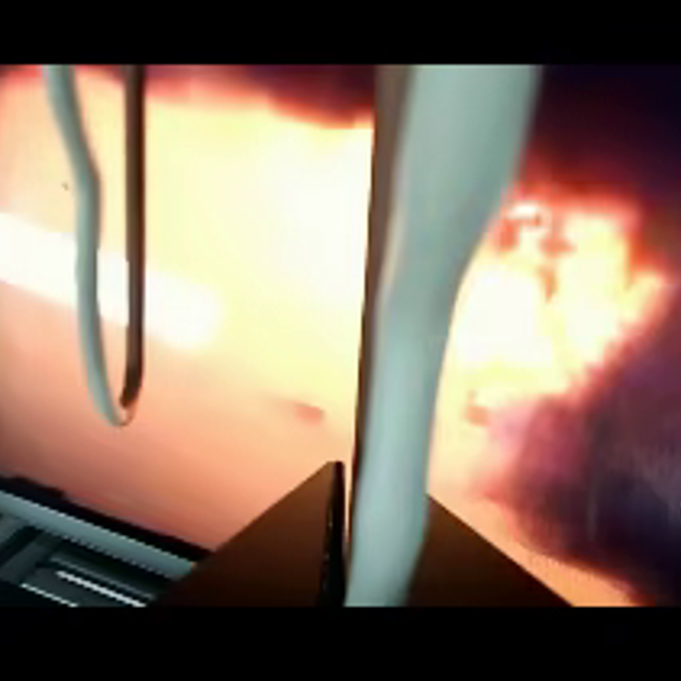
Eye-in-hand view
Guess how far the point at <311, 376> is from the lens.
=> About 27.8 centimetres.
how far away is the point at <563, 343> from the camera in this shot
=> 25.1 centimetres, roughly.
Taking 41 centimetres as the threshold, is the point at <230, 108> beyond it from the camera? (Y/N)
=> N
